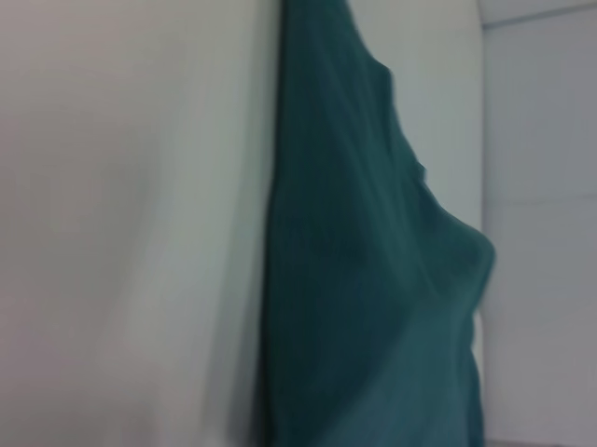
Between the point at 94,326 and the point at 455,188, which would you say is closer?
the point at 94,326

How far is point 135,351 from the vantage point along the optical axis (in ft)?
0.554

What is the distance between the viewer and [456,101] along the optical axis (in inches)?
30.92

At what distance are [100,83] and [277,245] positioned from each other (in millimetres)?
106

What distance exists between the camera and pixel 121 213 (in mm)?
168

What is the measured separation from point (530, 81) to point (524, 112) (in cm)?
6.4

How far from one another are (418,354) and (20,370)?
16.8 cm

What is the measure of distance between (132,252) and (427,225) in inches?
9.30

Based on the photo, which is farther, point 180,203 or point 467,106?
point 467,106

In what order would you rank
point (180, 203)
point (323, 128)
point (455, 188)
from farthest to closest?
point (455, 188)
point (323, 128)
point (180, 203)

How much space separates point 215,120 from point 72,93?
70 millimetres

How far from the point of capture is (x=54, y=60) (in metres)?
0.150

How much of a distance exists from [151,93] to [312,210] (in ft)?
0.290

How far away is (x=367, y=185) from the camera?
0.254 metres

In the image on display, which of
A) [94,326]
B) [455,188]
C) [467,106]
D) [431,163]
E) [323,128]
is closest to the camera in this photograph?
[94,326]

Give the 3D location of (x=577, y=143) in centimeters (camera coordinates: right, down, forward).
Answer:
(46.4, -13.6, 93.3)

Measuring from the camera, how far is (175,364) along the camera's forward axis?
18.5 centimetres

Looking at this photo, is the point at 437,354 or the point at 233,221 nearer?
the point at 233,221

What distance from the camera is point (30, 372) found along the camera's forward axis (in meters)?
0.136

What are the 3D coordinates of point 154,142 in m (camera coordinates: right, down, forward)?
(-0.044, -0.028, 0.184)

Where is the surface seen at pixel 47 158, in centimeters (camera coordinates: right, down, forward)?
(-6.2, -1.7, 14.5)

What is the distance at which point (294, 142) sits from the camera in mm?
261

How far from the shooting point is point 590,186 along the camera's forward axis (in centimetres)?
89.5
